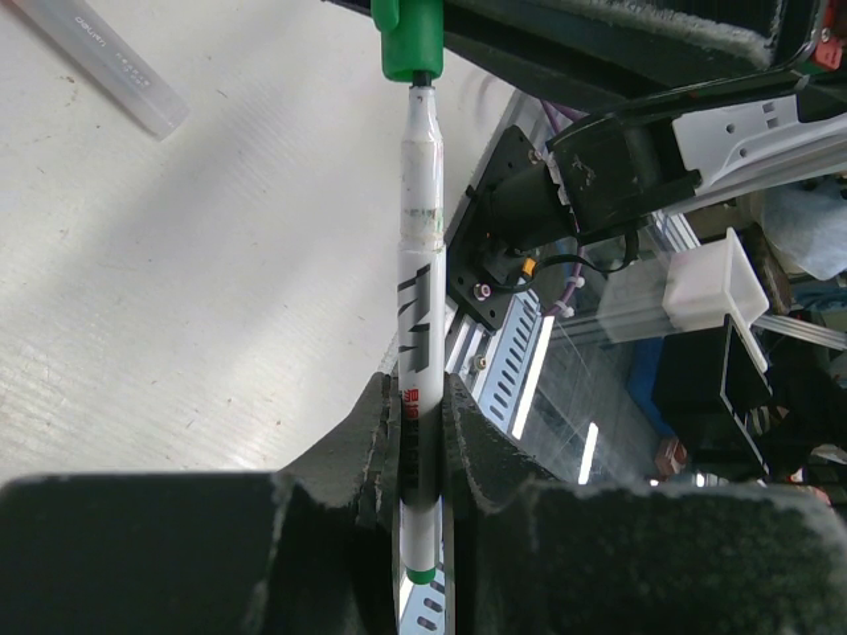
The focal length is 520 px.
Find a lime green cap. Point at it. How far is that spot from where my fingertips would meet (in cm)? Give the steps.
Where the fingertips would meet: at (424, 385), depth ≈ 14.9 cm
Lime green cap: at (410, 25), depth ≈ 9.1 cm
Ahead = object depth − fingertip depth = 9.1 − 14.9 = -5.8 cm
Right of the fingertips ≈ -0.2 cm
Down from the fingertips ≈ -7.0 cm
Distance = √(ahead² + right² + down²) = √((-5.8)² + (-0.2)² + (-7.0)²) = 9.1 cm
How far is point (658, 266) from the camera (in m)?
0.68
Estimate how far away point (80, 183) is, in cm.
22.9
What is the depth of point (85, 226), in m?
0.23
